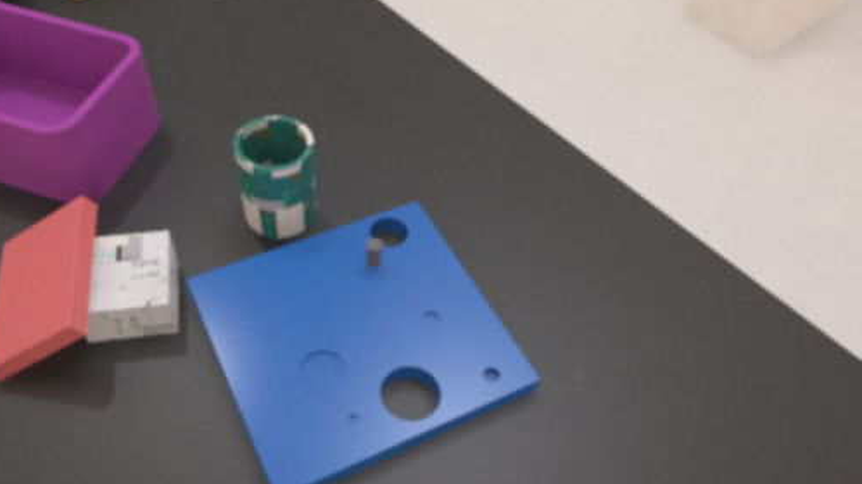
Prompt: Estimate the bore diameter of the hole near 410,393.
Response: About 4.4 centimetres.

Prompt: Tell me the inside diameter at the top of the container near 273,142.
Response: About 5.3 centimetres.

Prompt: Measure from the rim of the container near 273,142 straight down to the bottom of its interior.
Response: About 7.4 centimetres.

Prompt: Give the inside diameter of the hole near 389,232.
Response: About 3.2 centimetres.

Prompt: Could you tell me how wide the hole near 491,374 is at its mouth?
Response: About 1.2 centimetres.

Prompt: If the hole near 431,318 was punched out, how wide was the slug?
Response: About 1.3 centimetres.

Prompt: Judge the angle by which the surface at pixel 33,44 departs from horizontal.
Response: About 90°.

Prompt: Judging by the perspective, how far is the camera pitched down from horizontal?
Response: About 50°.

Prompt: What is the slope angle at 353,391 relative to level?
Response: About 0°.

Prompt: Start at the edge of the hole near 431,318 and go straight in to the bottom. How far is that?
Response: About 0.3 centimetres.

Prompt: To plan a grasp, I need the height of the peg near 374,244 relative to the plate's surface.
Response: About 2.3 centimetres.

